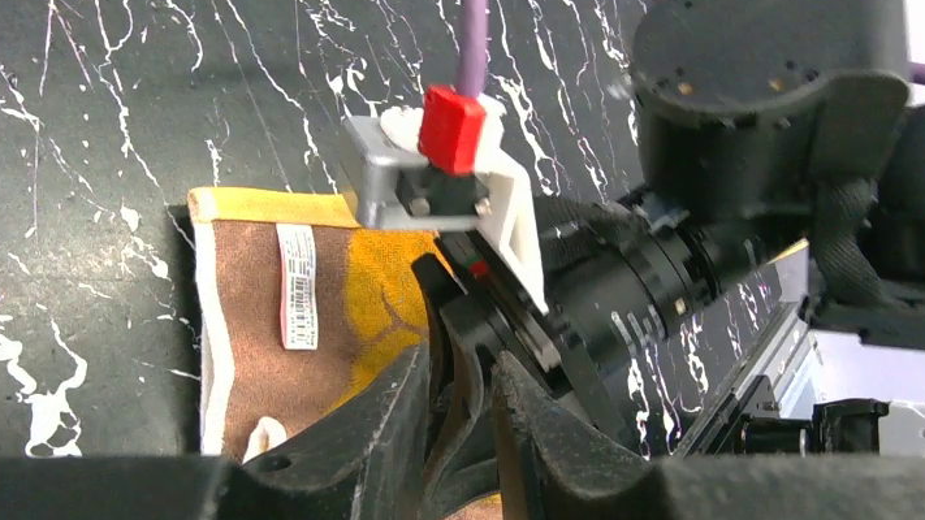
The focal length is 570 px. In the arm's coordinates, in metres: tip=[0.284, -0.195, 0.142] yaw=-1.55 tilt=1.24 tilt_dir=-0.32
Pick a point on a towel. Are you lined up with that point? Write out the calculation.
Towel: at (303, 337)
Where the gripper would land if it went straight down: (278, 375)
Offset right in the picture ≈ 0.008 m
Offset up in the picture ≈ 0.016 m
Picture right, in the arm's axes = (cos(yaw), sin(yaw)) = (cos(-1.55), sin(-1.55)) = (0.021, -1.000)
Picture up, in the arm's axes = (-sin(yaw), cos(yaw)) = (1.000, 0.021)
Move = offset right * picture right + offset up * picture up = 0.008 * (0.021, -1.000) + 0.016 * (1.000, 0.021) = (0.016, -0.008) m
Target = tip + move = (0.284, -0.195) + (0.016, -0.008) = (0.300, -0.203) m
Length of the move = sqrt(0.016^2 + (-0.008)^2) = 0.018 m
Lined up (within 0.02 m)? 0.018 < 0.02, so yes
